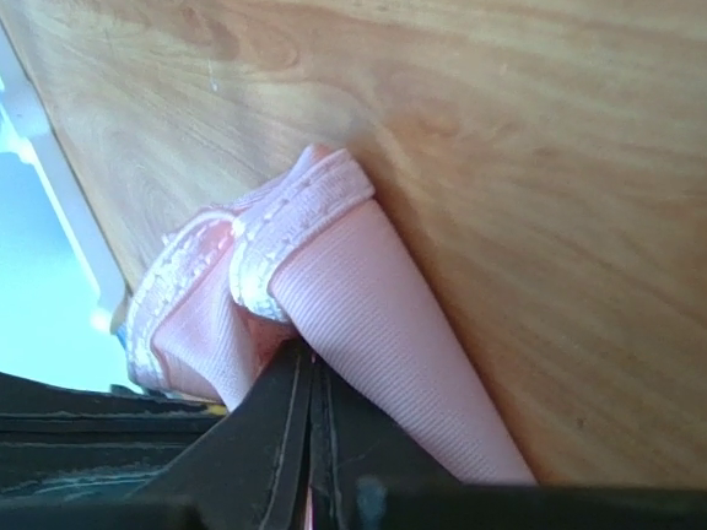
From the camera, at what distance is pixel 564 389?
0.095 meters

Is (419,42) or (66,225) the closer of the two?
(419,42)

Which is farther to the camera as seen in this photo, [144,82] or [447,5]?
[144,82]

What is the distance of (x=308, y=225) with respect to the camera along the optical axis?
0.112 metres

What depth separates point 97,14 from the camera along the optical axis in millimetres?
255

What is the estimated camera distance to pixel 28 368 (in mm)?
868

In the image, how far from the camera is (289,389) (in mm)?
114

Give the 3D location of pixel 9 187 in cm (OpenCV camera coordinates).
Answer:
(-33.0, -7.5, 74.1)

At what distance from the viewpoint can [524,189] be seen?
3.37 inches

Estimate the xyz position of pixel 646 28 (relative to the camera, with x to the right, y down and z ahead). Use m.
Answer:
(0.023, -0.019, 0.063)

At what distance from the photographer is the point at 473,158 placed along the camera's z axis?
0.092m

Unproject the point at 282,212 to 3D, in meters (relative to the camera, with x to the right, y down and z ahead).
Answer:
(-0.010, -0.008, 0.114)

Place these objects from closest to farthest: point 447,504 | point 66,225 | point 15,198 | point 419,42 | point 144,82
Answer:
point 447,504 < point 419,42 < point 144,82 < point 66,225 < point 15,198

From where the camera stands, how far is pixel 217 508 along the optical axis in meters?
0.073

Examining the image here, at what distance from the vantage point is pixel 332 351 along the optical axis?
0.365ft

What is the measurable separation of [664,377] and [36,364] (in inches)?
34.96

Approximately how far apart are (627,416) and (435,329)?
3.1 centimetres

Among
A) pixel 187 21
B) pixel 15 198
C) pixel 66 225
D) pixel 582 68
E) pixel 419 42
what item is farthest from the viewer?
pixel 15 198

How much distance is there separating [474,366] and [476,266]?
0.74 inches

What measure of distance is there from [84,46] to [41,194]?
1.646 ft

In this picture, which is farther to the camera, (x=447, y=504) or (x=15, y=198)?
(x=15, y=198)

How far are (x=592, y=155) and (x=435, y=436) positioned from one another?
4.7 cm

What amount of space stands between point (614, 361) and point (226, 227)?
0.217ft
